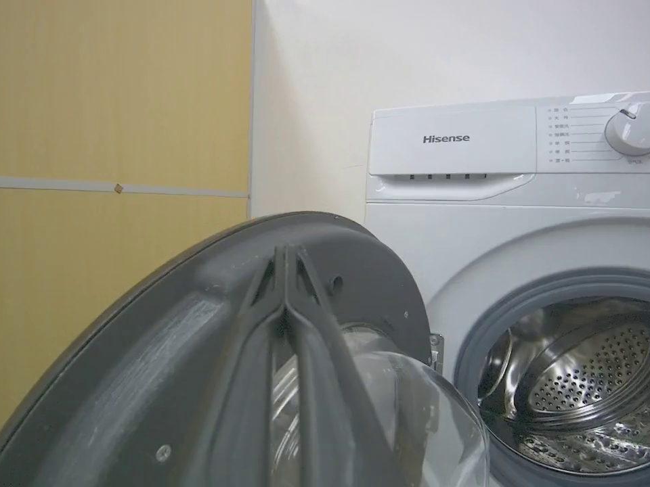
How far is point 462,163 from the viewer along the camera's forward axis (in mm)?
404

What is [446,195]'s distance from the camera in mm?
426

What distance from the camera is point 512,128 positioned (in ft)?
1.282

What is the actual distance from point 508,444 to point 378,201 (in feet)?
1.349

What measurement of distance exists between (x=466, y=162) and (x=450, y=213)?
64 mm

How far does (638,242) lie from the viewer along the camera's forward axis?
0.381 meters

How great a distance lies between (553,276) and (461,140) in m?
0.198

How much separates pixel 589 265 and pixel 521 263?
68 millimetres

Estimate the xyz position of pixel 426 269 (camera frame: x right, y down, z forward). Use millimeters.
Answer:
(131, 34, 447)

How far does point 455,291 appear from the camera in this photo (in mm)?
455

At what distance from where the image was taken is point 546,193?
390mm

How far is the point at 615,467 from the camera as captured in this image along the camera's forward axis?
459 millimetres

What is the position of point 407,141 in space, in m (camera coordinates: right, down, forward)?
(0.104, -0.131, 0.427)

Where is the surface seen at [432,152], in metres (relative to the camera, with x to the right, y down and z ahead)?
(0.131, -0.112, 0.416)

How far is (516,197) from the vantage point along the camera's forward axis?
0.401 metres

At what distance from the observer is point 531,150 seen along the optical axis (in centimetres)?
38.7

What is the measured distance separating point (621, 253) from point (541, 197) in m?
0.108

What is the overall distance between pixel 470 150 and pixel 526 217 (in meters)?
0.100
